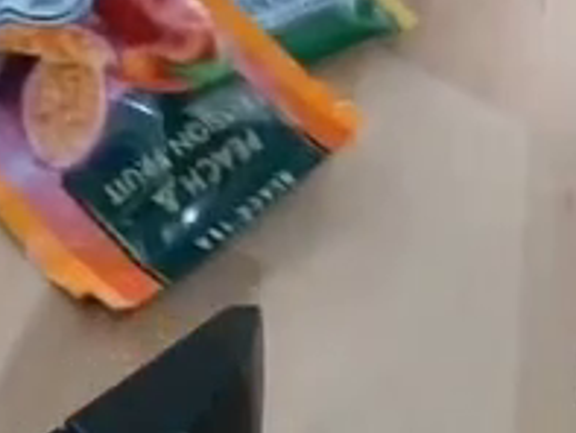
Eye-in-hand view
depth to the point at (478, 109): 21.1 cm
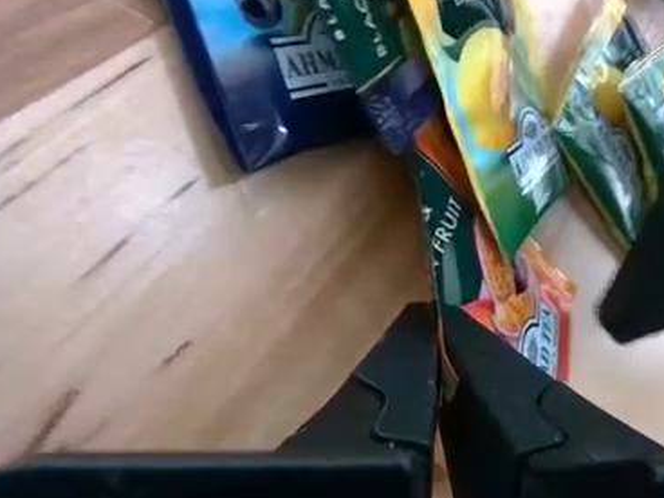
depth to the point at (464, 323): 9.4 cm
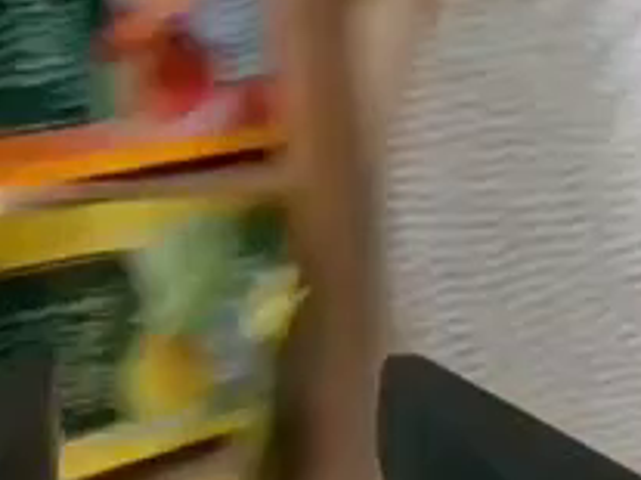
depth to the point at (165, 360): 22.4 cm
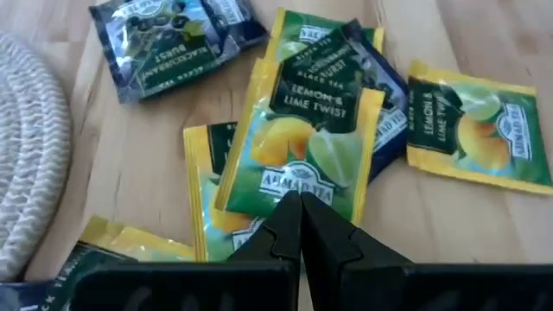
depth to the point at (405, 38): 17.7 cm
